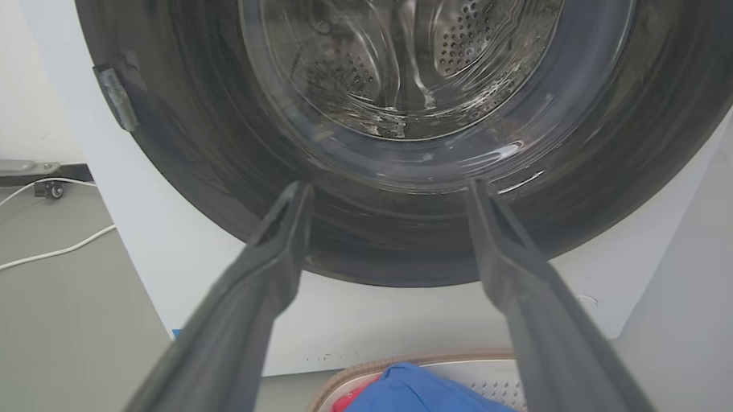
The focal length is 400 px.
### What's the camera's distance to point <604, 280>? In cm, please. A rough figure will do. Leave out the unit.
49

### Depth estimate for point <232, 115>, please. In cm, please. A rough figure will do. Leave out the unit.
31

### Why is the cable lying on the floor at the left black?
It's actually white.

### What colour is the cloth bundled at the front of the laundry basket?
The cloth is mostly bright blue.

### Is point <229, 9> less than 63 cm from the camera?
yes

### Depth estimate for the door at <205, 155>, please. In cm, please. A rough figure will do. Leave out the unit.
32

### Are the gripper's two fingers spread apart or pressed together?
Spread apart.

